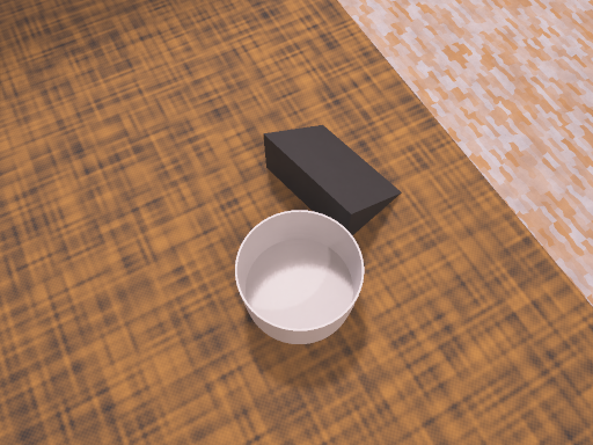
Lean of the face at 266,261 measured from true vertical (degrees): 90°
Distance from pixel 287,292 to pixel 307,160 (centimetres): 8.5 centimeters
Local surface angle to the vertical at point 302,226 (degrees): 3°
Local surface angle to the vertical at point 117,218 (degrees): 90°
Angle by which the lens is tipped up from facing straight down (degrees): 27°
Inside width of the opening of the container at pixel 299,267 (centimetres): 7.1 centimeters
